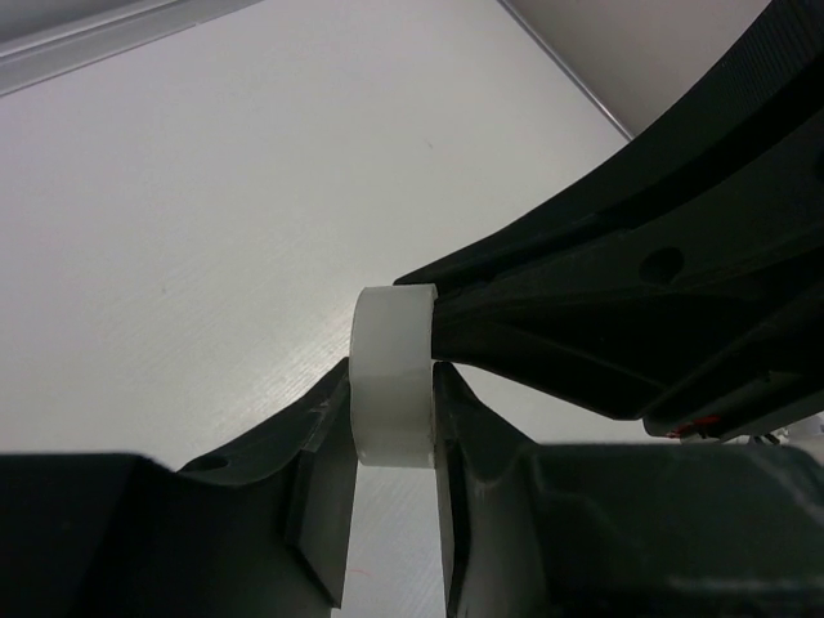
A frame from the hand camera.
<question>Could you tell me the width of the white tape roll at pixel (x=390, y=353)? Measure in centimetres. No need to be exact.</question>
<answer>2</answer>
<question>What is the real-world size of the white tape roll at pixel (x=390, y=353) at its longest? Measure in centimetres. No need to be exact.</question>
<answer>5</answer>
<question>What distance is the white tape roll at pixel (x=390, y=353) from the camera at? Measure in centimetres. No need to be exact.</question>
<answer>13</answer>
